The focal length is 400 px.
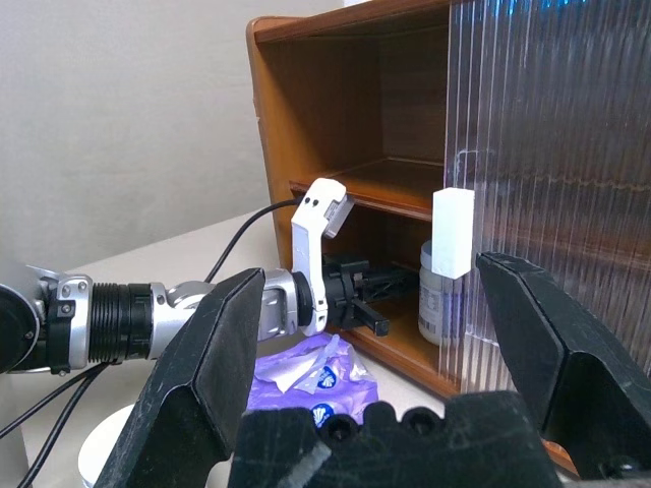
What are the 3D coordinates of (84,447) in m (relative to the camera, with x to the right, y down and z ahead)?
(-0.105, 0.091, 0.176)

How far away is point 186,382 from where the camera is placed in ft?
0.217

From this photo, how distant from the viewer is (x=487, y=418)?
0.189 feet

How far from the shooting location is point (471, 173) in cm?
26.3

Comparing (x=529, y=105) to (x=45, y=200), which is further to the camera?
(x=45, y=200)

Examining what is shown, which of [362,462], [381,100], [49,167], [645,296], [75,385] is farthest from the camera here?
[49,167]

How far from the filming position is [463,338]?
0.314 meters

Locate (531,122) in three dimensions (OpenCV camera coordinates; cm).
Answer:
(12.5, -7.2, 23.3)

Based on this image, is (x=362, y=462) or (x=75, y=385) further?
(x=75, y=385)

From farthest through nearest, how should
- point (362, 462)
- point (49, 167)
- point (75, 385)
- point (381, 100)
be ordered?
point (49, 167) → point (381, 100) → point (75, 385) → point (362, 462)

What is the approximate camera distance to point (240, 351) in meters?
0.088

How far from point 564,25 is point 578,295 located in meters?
0.155

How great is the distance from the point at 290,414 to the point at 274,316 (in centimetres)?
26.3

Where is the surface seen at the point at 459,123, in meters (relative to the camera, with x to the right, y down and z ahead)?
(0.091, -0.080, 0.261)

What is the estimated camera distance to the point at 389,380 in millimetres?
355

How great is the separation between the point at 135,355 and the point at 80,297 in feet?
0.179

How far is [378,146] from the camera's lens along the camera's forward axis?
1.638 ft

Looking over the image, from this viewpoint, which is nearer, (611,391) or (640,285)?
(611,391)

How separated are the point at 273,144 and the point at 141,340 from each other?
0.706 ft

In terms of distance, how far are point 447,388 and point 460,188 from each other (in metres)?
0.171

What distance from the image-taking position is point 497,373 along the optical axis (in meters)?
0.298

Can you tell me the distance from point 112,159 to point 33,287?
73.3 centimetres

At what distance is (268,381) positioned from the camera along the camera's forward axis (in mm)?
274
